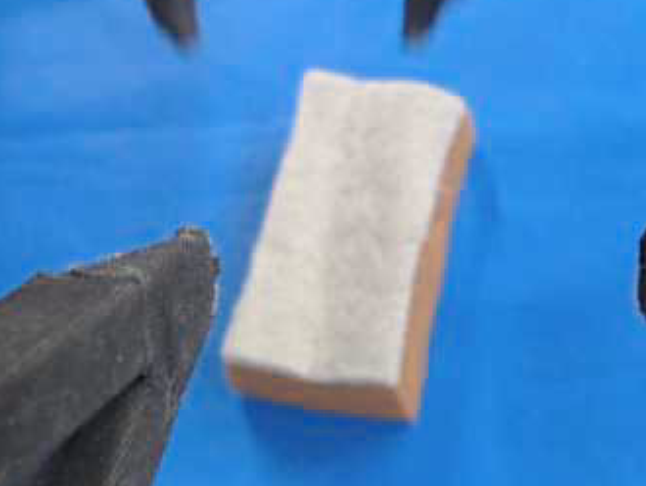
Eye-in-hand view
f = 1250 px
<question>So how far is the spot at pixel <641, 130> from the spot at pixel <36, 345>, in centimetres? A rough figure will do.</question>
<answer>33 cm.</answer>
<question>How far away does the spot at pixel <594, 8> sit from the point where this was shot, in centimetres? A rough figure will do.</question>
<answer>45 cm.</answer>
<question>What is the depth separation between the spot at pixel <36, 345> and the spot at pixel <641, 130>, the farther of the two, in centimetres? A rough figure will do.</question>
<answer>30 cm.</answer>
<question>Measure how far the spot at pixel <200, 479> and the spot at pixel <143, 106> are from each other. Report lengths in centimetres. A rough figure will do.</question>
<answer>14 cm.</answer>
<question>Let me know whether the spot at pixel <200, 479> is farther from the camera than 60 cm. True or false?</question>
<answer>False.</answer>
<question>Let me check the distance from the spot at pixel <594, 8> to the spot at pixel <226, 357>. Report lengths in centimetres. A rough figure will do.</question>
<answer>19 cm.</answer>
